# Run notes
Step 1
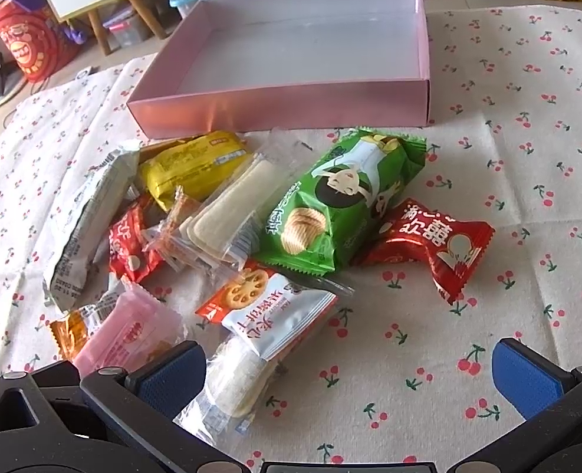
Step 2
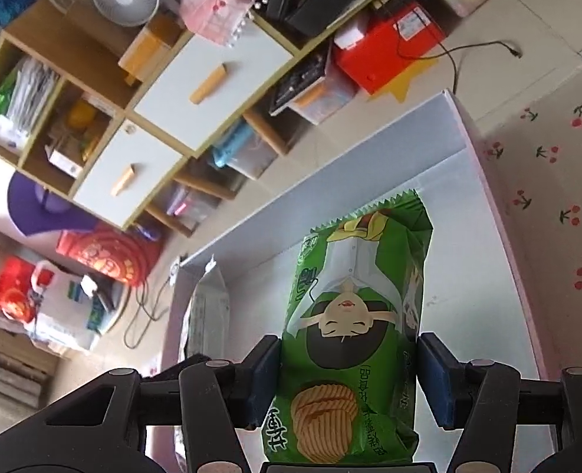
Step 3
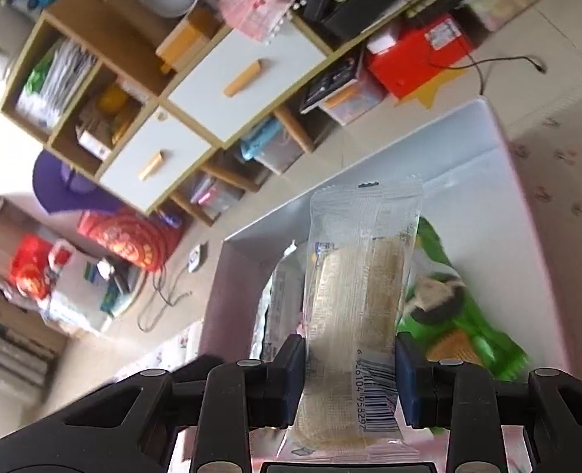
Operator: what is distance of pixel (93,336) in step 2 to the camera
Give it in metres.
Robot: Pixel (93,336) in step 2 is at a depth of 1.737 m.
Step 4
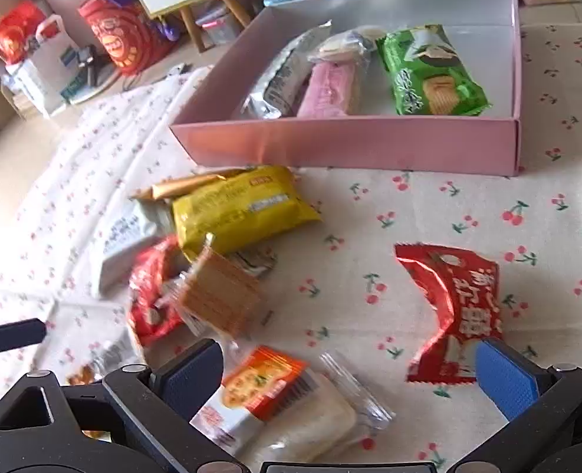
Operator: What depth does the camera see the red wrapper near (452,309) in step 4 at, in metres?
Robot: Measured from the camera, the red wrapper near (452,309) in step 4 is 0.175 m away.
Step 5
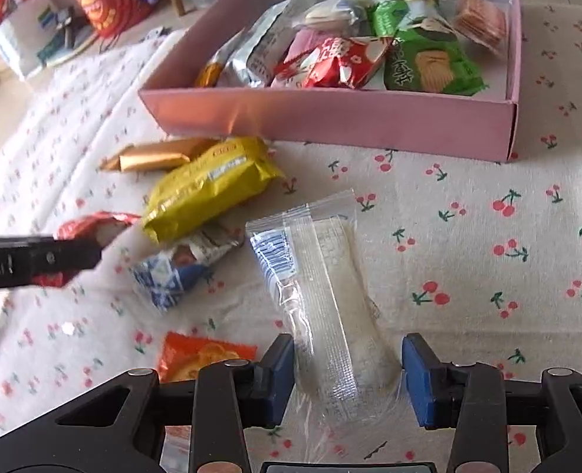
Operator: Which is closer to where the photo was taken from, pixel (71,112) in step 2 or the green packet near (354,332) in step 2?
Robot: Out of pixel (71,112) in step 2 and the green packet near (354,332) in step 2, closest to the camera is the green packet near (354,332) in step 2.
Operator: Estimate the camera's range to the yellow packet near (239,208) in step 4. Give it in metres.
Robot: The camera sees the yellow packet near (239,208) in step 4 at a depth of 0.264 m.
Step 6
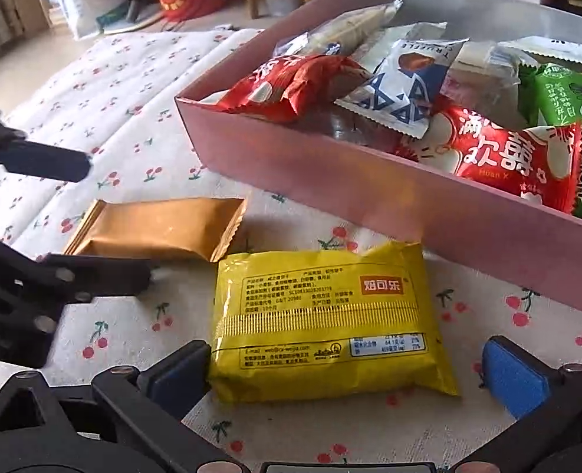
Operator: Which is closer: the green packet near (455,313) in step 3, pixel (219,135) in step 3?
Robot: When the green packet near (455,313) in step 3 and pixel (219,135) in step 3 are compared by distance to the camera, the closer is the green packet near (455,313) in step 3.
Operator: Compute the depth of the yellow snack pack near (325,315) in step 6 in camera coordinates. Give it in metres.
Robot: The distance from the camera to the yellow snack pack near (325,315) in step 6 comes out to 0.142 m.
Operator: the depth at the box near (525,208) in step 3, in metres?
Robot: The camera is separated from the box near (525,208) in step 3 by 0.184 m.
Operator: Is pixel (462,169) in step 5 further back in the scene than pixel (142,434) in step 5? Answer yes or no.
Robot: Yes.
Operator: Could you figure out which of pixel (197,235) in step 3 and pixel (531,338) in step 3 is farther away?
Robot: Of pixel (197,235) in step 3 and pixel (531,338) in step 3, the more remote from the camera is pixel (197,235) in step 3.
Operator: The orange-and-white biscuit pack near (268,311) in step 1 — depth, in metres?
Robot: The orange-and-white biscuit pack near (268,311) in step 1 appears at a camera distance of 0.223 m.
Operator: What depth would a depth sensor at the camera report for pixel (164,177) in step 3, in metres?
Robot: Pixel (164,177) in step 3 appears at a camera distance of 1.229 m.
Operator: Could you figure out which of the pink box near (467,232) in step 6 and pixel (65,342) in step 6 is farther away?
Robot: Of the two, the pink box near (467,232) in step 6 and pixel (65,342) in step 6, the farther is pixel (65,342) in step 6.
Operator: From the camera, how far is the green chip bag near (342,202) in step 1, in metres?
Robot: The green chip bag near (342,202) in step 1 appears at a camera distance of 0.243 m.
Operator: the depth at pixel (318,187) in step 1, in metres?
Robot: Relative to the camera, pixel (318,187) in step 1 sits at a depth of 0.251 m.
